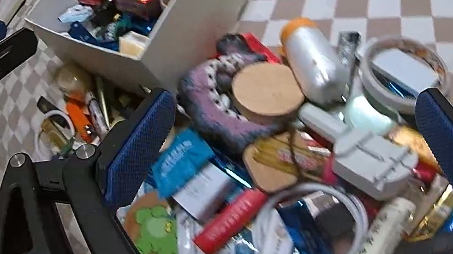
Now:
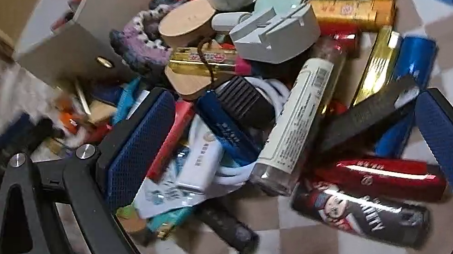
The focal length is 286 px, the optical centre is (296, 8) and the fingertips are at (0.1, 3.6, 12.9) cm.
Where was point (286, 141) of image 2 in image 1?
out of view
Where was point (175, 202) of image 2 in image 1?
out of view
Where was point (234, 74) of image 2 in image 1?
[319, 181]
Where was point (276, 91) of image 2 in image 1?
[356, 209]
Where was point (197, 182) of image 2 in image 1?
out of view
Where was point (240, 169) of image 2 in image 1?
out of view
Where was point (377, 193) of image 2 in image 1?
out of view
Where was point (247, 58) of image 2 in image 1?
[339, 175]
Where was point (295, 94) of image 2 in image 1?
[385, 229]
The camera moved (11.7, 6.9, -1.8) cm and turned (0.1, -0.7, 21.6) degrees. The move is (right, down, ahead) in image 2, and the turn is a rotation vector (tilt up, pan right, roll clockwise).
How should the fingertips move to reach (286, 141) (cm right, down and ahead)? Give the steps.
Same point in image 1: out of view, so can't triangulate
Depth by eye ≈ 13.9 cm
Right of the camera ≈ -0.6 cm
Down from the camera ≈ 7.0 cm
Offset = (right, down, depth) - fingertips = (-0.6, 7.0, 13.9) - (0.1, 3.6, 12.9) = (-0.7, 3.4, 1.0) cm
Would closing now pinch that exact spot? no
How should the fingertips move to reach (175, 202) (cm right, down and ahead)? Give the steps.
Same point in image 1: out of view, so can't triangulate
Depth by eye ≈ 15.6 cm
Right of the camera ≈ -8.7 cm
Down from the camera ≈ 13.9 cm
Offset = (right, down, depth) - fingertips = (-8.7, 13.9, 15.6) - (0.1, 3.6, 12.9) = (-8.8, 10.3, 2.7) cm
Would closing now pinch that exact spot? no
